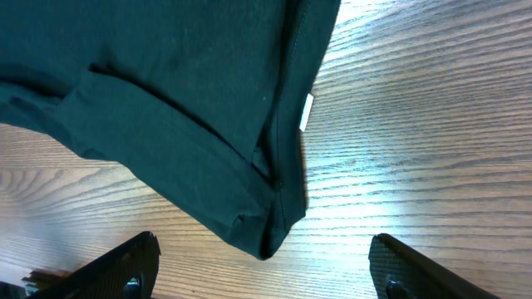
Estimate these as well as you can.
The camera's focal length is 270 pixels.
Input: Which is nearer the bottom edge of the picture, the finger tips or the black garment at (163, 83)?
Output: The finger tips.
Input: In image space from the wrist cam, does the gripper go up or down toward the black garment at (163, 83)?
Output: Up.
